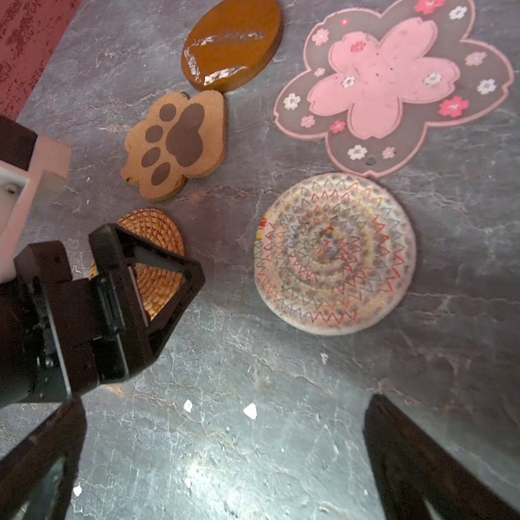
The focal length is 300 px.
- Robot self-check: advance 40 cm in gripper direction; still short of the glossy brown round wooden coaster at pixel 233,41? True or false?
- false
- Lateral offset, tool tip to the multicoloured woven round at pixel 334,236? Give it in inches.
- 3.1 in to the right
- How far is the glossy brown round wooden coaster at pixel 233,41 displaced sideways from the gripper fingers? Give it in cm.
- 1.7 cm to the right
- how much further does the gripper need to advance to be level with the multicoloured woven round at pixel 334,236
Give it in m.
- approx. 0.123 m
